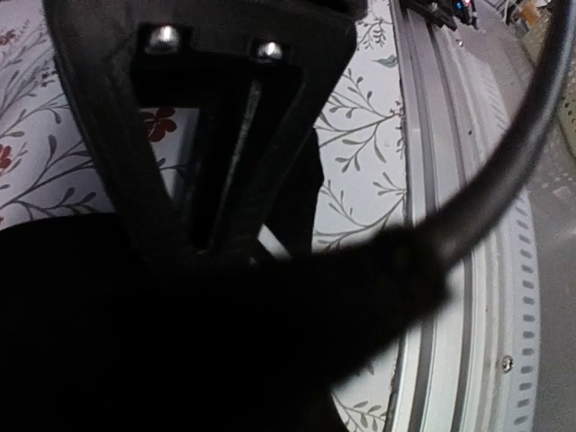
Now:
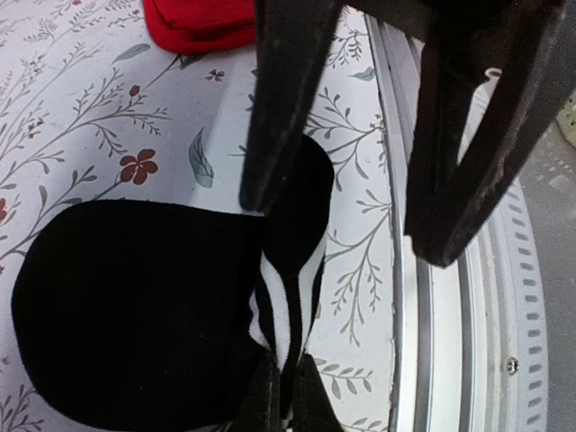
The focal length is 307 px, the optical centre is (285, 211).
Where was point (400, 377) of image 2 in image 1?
[402, 362]
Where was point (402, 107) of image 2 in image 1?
[422, 99]
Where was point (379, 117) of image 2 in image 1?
[399, 104]
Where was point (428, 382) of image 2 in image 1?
[428, 371]
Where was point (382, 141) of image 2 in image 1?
[401, 128]
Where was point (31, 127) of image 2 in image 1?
[44, 76]
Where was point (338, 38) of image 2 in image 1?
[363, 23]
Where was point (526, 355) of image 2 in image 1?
[519, 356]
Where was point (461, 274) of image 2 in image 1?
[466, 271]
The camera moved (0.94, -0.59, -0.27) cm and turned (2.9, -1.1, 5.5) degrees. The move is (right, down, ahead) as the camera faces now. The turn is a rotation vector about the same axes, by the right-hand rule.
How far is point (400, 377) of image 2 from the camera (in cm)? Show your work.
Match in image 1: (402, 362)
Lens distortion: too large to triangulate
Estimated depth ≈ 11.2 cm
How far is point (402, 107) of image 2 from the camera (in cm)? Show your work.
Match in image 1: (422, 99)
Lens distortion: too large to triangulate
Estimated depth ≈ 18.6 cm
